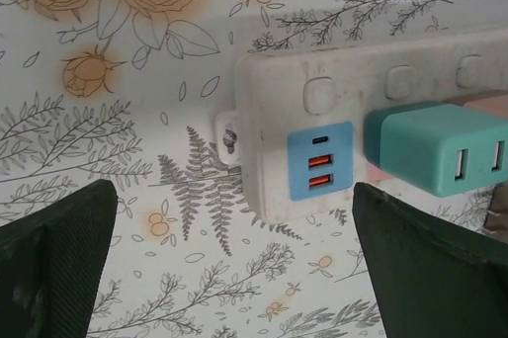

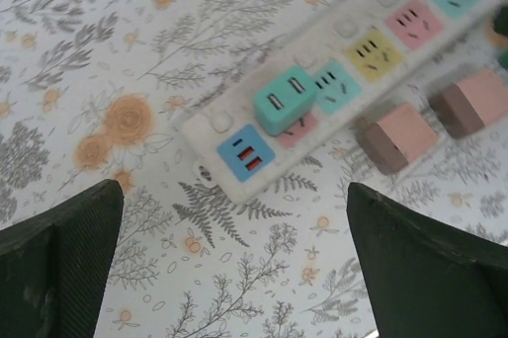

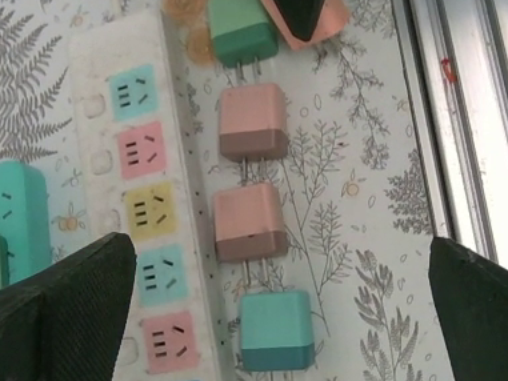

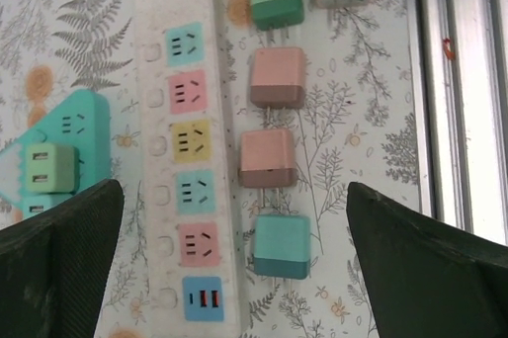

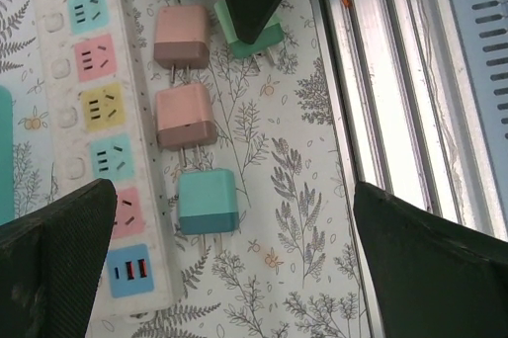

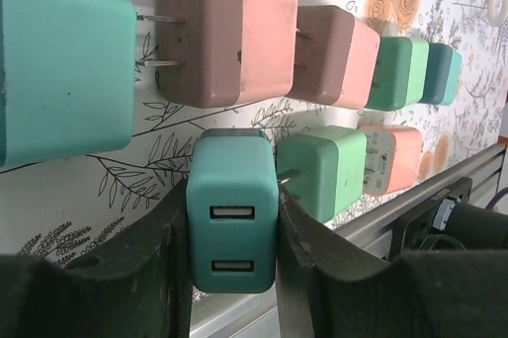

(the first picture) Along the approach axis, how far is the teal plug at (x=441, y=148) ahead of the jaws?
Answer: 9mm.
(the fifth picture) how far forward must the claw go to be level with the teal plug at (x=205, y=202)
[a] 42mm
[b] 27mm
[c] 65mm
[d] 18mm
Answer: [c] 65mm
